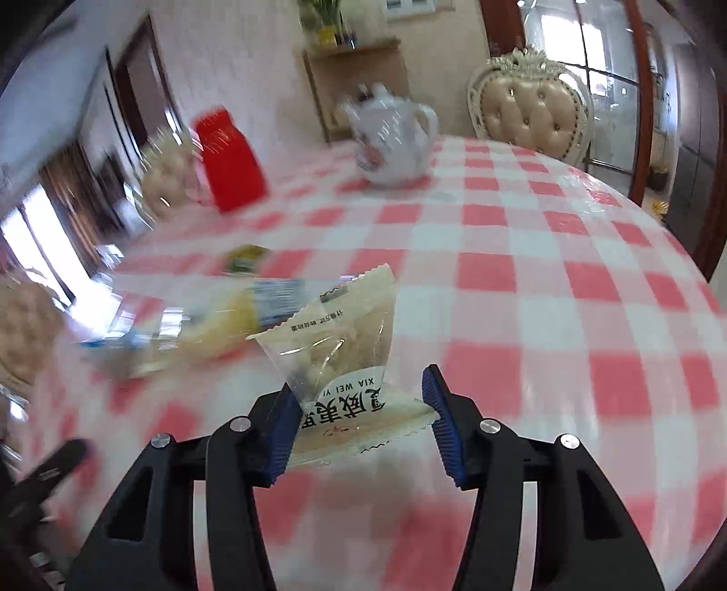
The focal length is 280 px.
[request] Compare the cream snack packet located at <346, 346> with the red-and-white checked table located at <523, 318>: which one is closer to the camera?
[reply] Should be the cream snack packet.
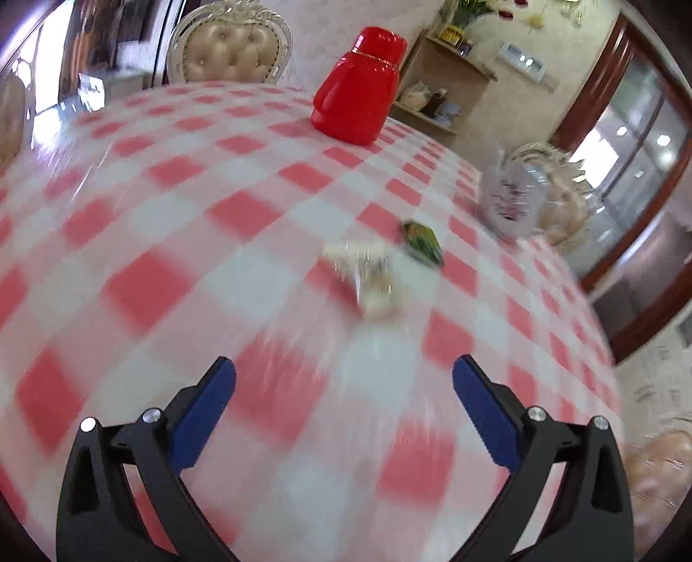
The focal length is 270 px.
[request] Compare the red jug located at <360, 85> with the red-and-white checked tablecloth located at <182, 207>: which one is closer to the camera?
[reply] Should be the red-and-white checked tablecloth.
